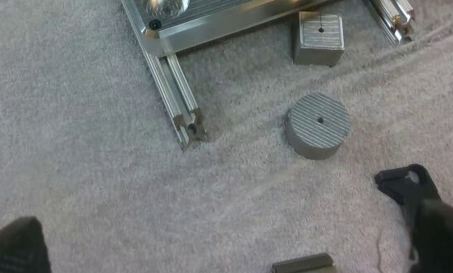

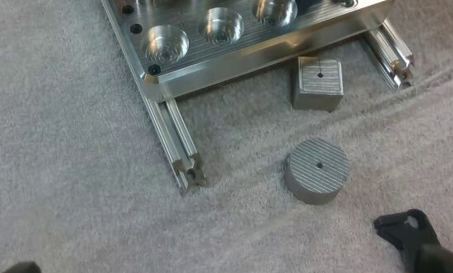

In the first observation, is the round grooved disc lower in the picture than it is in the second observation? no
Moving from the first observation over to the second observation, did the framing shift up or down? up
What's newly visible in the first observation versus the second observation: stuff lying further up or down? down
